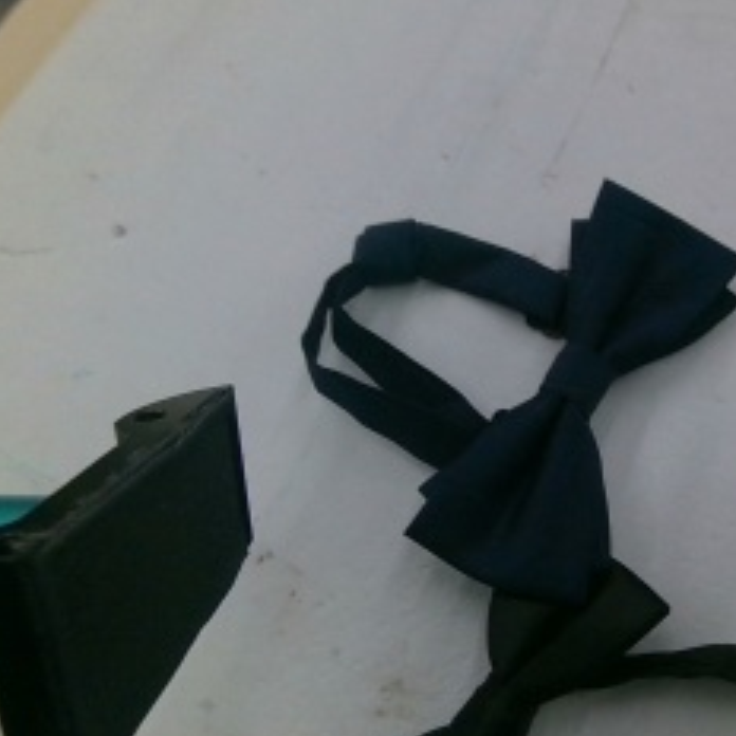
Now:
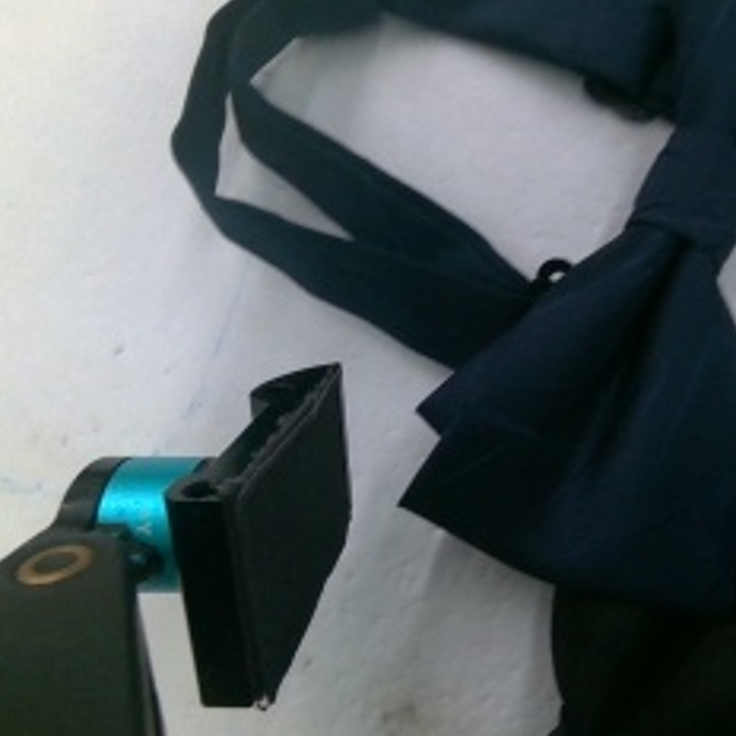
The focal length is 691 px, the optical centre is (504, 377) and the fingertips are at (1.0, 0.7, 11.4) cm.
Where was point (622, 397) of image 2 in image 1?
[530, 480]
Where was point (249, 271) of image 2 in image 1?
[329, 412]
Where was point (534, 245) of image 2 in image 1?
[494, 403]
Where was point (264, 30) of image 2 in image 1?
[354, 283]
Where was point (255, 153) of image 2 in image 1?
[338, 344]
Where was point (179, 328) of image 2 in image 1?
[282, 444]
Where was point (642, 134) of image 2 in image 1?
[557, 345]
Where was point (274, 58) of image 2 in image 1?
[356, 296]
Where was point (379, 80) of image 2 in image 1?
[413, 311]
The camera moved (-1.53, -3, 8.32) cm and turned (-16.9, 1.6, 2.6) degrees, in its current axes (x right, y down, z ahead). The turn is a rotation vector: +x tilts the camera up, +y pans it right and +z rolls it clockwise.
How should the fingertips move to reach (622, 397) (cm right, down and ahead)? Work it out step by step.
Match in image 1: (530, 480)
Lens distortion: small
Without the rotation = (530, 480) rotated by (16.9, -1.6, -2.6) degrees = (511, 274)
Disparity in y = 274 - 397 = -123 px
Pixels from centre = 274 - 377 = -103 px
Depth = (focal length * move down - pixels from centre * move ahead) / disparity = (691 * (-3) - (-103) * 8.32) / (-123) = (-2073 - (-856.96)) / (-123) = -1216.04 / (-123) = 9.9 cm
Right of the camera = (x - centre x) * depth / focal length = (622 - 504) * 9.9 / 691 = 1.7 cm
Down from the camera = (y - centre y) * depth / focal length = (397 - 377) * 9.9 / 691 = 0.3 cm
Offset = (right, down, depth) - fingertips = (1.7, 0.3, 9.9) - (1.0, 0.7, 11.4) = (0.7, -0.4, -1.5) cm
Between the fingers? yes
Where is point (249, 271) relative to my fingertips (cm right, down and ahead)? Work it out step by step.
Match in image 1: (329, 412)
Lens distortion: small
Without the rotation = (329, 412) rotated by (16.9, -1.6, -2.6) degrees = (300, 213)
Disparity in y = 213 - 271 = -58 px
Pixels from centre = 213 - 377 = -164 px
Depth = (focal length * move down - pixels from centre * move ahead) / disparity = (691 * (-3) - (-164) * 8.32) / (-58) = (-2073 - (-1364.48)) / (-58) = -708.52 / (-58) = 12.2 cm
Right of the camera = (x - centre x) * depth / focal length = (249 - 504) * 12.2 / 691 = -4.5 cm
Down from the camera = (y - centre y) * depth / focal length = (271 - 377) * 12.2 / 691 = -1.9 cm
Offset = (right, down, depth) - fingertips = (-4.5, -1.9, 12.2) - (1.0, 0.7, 11.4) = (-5.5, -2.6, 0.8) cm
Between the fingers? no
